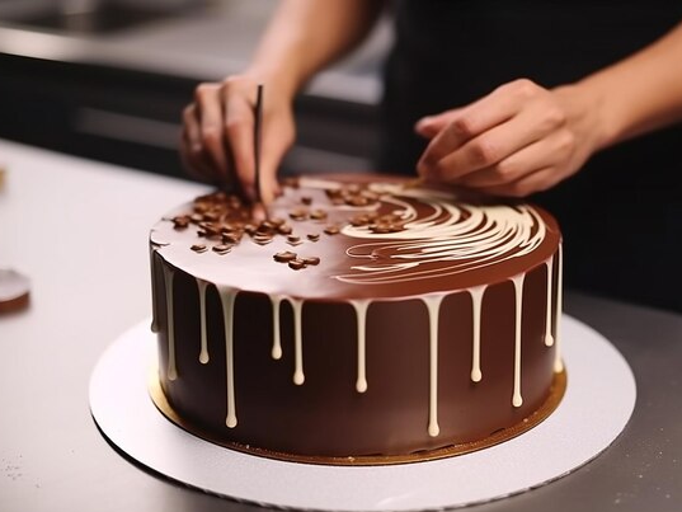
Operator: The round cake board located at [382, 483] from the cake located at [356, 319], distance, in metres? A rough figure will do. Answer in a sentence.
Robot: The distance of the round cake board located at [382, 483] from the cake located at [356, 319] is about 0.09 metres.
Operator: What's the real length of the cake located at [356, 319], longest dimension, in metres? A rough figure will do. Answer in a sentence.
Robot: At full length, the cake located at [356, 319] measures close to 0.22 metres.
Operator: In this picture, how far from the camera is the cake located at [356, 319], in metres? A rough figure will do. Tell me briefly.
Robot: The depth of the cake located at [356, 319] is 1.00 metres.
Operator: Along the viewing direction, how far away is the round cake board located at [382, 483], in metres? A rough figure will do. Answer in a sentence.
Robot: The distance from the camera to the round cake board located at [382, 483] is 1.00 metres.
